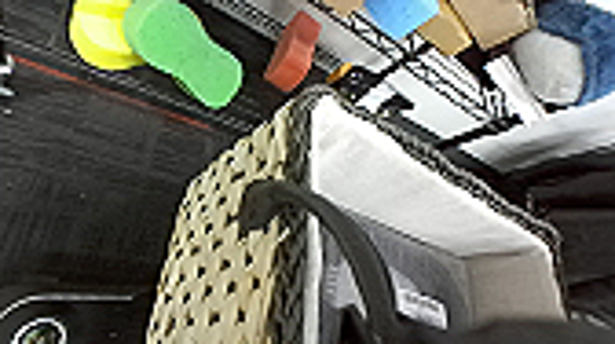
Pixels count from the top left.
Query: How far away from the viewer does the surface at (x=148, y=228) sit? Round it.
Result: 75 cm
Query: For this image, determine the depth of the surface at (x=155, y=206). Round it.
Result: 77 cm
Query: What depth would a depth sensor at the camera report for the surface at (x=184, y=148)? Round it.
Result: 83 cm
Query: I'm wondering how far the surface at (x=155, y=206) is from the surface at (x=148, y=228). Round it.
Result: 5 cm
